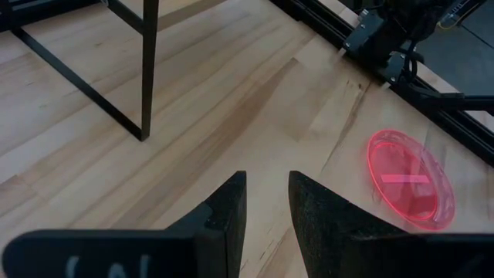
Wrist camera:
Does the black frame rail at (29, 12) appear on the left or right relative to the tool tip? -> Left
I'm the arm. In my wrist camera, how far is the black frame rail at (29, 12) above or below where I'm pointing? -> 9.8 centimeters up
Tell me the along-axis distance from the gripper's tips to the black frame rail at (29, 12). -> 22.4 centimeters
